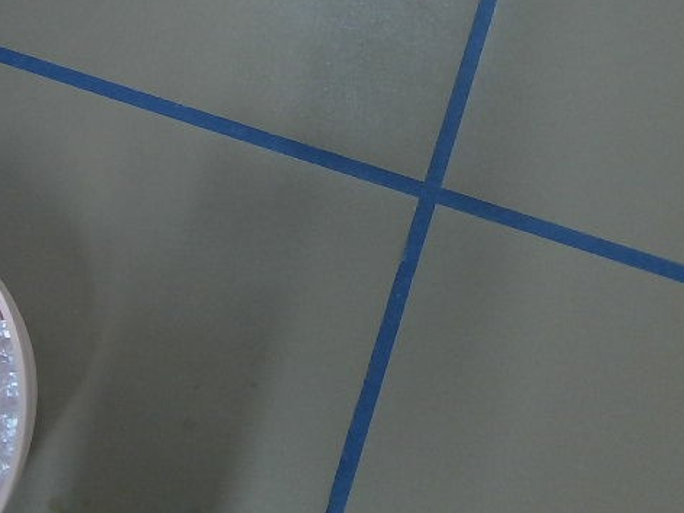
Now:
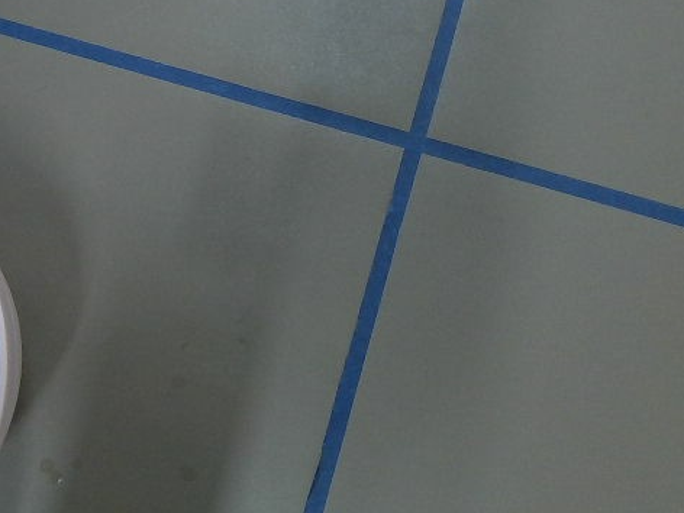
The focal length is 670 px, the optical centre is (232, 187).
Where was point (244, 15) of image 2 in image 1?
[264, 60]
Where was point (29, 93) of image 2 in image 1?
[50, 130]
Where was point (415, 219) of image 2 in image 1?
[428, 269]
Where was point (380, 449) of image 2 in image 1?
[387, 499]
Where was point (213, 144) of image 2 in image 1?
[230, 187]
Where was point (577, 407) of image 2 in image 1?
[583, 463]
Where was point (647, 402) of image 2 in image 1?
[652, 459]
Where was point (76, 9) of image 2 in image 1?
[98, 48]
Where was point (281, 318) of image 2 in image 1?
[293, 363]
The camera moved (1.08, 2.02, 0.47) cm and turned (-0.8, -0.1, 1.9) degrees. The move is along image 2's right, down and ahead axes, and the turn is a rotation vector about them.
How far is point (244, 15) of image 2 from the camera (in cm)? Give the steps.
In image 1: (264, 60)
Lens distortion: small
Corrected for the turn = (264, 60) rotated by (0.8, 0.1, -1.9) degrees = (261, 49)
Disparity in y = 49 - 15 = 34 px
Pixels from centre = 49 - 187 = -138 px
Depth = (focal length · move down - pixels from centre · move ahead) / disparity = (670 · 2.02 - (-138) · 0.47) / 34 = (1353.4 - (-64.86)) / 34 = 1418.26 / 34 = 41.7 cm
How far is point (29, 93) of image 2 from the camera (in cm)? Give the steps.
In image 1: (50, 130)
Lens distortion: small
Corrected for the turn = (50, 130) rotated by (0.8, 0.1, -1.9) degrees = (49, 127)
Disparity in y = 127 - 93 = 34 px
Pixels from centre = 127 - 187 = -60 px
Depth = (focal length · move down - pixels from centre · move ahead) / disparity = (670 · 2.02 - (-60) · 0.47) / 34 = (1353.4 - (-28.2)) / 34 = 1381.6 / 34 = 40.6 cm
